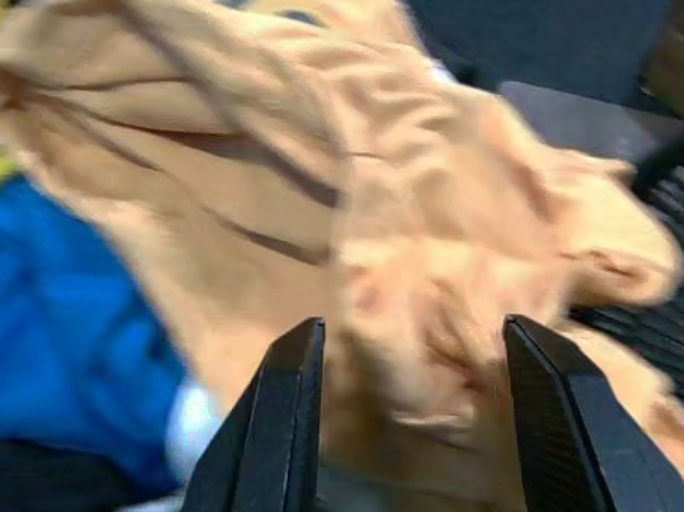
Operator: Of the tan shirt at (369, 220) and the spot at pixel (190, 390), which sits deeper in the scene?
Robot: The spot at pixel (190, 390) is further.
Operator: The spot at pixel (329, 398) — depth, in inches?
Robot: The spot at pixel (329, 398) sits about 5.4in away.
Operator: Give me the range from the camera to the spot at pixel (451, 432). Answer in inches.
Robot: 4.8in from the camera.
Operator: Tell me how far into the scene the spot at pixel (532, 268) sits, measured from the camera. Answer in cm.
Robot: The camera is 13.7cm from the spot at pixel (532, 268).
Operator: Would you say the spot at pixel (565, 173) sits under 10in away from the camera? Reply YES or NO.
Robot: YES
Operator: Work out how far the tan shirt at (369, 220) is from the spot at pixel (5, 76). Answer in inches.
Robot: About 4.4in apart.
